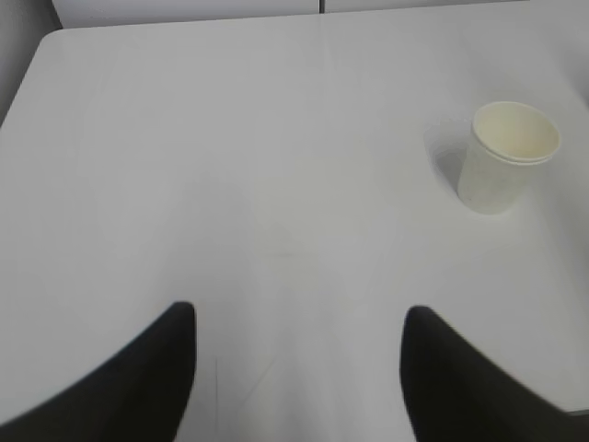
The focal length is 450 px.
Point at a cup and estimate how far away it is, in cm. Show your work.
Pixel: (513, 138)
Endpoints: (471, 131), (529, 179)
Size in the image = √((529 - 471)² + (179 - 131)²) = 75 px
True size ≈ 6.2 cm
Distance = focal length · true size / size in the image = 450 · 6.2 / 75 = 37.2 cm
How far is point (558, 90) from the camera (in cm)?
53.5
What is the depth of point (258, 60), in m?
0.589
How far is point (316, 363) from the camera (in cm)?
33.8
